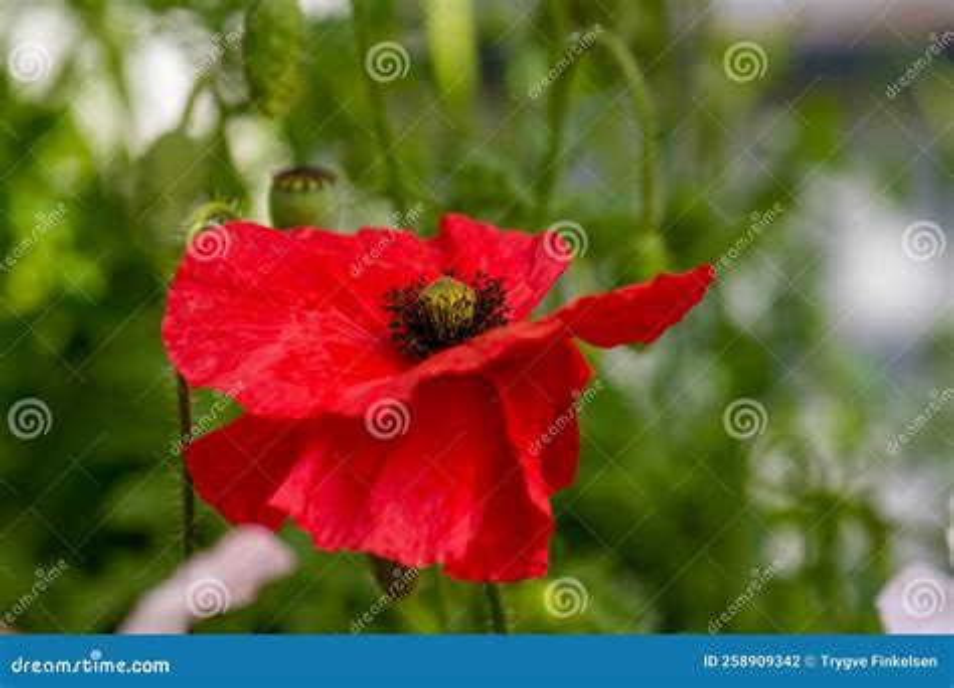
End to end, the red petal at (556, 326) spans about 5.1 centimetres.
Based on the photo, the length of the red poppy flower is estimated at 6.6 centimetres.
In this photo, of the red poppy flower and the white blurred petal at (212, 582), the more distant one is the white blurred petal.
